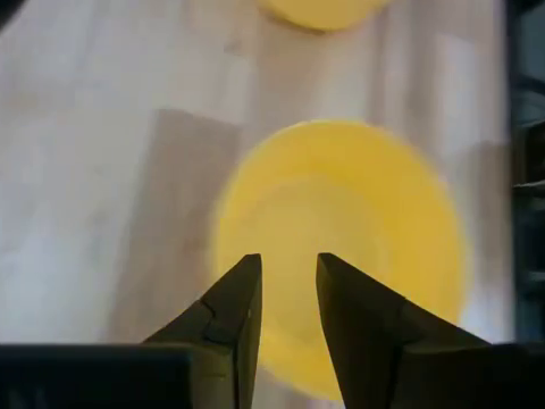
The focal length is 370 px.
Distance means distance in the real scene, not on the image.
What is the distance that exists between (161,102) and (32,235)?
91mm

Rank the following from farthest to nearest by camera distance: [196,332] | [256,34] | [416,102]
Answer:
[416,102] > [256,34] > [196,332]

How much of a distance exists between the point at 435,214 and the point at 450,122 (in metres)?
0.101

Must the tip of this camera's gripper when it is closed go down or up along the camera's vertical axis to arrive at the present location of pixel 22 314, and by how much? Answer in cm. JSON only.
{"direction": "down", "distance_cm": 2.8}

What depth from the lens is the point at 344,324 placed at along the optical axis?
8.3 centimetres

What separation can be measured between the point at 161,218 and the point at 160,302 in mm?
41

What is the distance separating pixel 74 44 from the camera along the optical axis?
18.7 cm

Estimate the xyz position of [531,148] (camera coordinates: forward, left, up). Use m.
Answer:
(0.239, -0.166, 0.036)

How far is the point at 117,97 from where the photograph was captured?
0.188 m

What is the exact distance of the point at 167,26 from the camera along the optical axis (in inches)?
8.08

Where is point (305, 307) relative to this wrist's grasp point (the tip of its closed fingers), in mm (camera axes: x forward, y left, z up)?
(82, -11, -33)

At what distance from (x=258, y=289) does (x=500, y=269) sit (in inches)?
8.36

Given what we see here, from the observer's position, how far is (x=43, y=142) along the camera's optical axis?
0.565 ft

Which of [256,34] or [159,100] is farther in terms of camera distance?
[256,34]

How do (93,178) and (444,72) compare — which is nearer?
(93,178)

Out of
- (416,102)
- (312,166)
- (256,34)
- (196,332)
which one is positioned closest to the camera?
(196,332)

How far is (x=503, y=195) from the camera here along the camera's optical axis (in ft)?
0.821

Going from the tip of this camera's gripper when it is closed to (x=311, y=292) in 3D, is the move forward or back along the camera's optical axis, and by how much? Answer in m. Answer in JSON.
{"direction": "forward", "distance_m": 0.085}

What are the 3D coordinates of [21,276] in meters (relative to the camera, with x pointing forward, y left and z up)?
(0.157, 0.112, -0.032)

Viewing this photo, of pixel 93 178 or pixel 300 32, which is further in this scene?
pixel 300 32

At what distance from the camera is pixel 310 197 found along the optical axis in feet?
0.675

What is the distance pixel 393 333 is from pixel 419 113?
0.214 meters

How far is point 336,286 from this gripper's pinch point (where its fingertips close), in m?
0.024

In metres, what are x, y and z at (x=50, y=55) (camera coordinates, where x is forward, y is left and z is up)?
(0.182, 0.113, 0.076)

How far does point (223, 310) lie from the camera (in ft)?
0.226

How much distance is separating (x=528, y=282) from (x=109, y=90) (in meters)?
0.276

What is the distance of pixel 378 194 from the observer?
201mm
